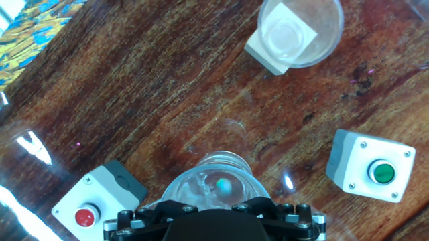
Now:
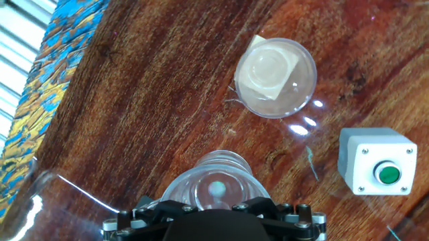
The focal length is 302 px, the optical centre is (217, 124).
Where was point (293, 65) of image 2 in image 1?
[309, 39]
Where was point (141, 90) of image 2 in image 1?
[144, 44]
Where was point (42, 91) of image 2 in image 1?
[38, 21]
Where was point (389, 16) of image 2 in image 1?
[404, 26]
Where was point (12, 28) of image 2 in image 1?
out of view
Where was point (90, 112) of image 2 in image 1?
[82, 55]
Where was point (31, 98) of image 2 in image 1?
[24, 25]
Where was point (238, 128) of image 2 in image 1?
[234, 107]
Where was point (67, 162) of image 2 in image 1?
[40, 103]
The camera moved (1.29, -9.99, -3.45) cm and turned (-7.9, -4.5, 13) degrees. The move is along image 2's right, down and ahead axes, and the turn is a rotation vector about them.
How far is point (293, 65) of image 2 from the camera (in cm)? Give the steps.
Same point in image 1: (309, 39)
Lens distortion: small
Corrected for the turn = (309, 39) rotated by (7.9, 4.5, -13) degrees = (313, -34)
Parallax in y = -34 - 65 = -99 px
Pixels from centre = -34 - 124 = -158 px
Depth = (focal length * move down - pixels from centre * move ahead) / parallax = (302 * (-9.99) - (-158) * (-3.45)) / (-99) = (-3016.98 - 545.1) / (-99) = -3562.08 / (-99) = 36.0 cm
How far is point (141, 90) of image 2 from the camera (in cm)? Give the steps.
Same point in image 1: (144, 44)
Lens distortion: small
Corrected for the turn = (144, 44) rotated by (7.9, 4.5, -13) degrees = (145, 16)
Parallax in y = 16 - 90 = -74 px
Pixels from centre = 16 - 124 = -108 px
Depth = (focal length * move down - pixels from centre * move ahead) / parallax = (302 * (-9.99) - (-108) * (-3.45)) / (-74) = (-3016.98 - 372.6) / (-74) = -3389.58 / (-74) = 45.8 cm
